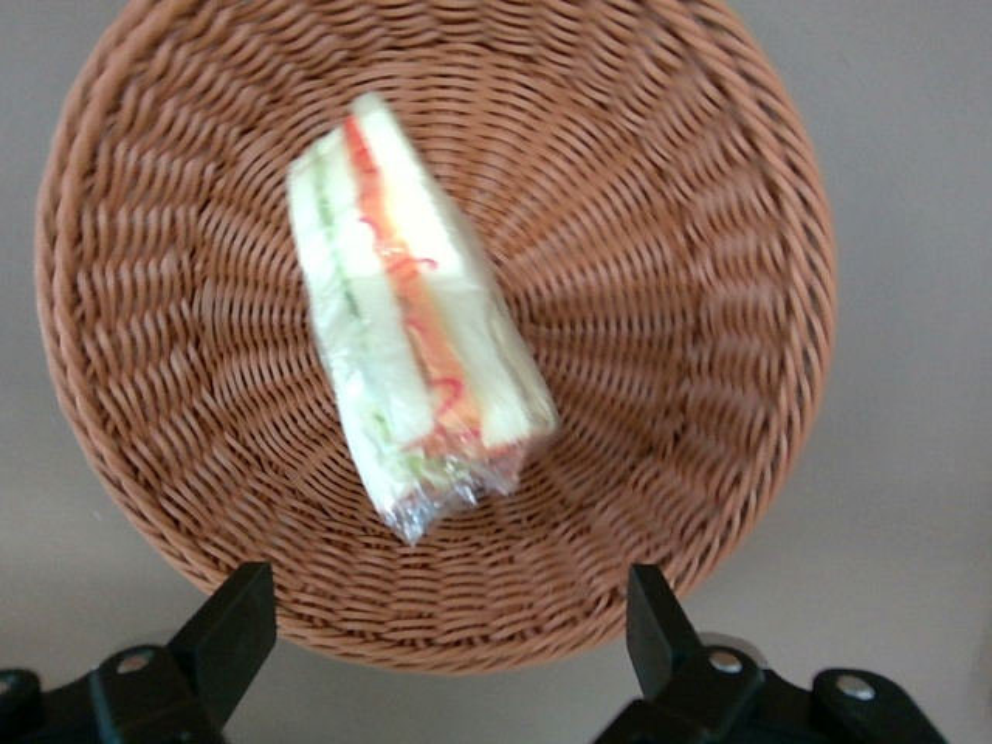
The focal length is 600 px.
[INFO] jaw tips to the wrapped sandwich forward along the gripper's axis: 31 millimeters
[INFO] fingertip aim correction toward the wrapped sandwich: left: 15 millimeters, up: 53 millimeters
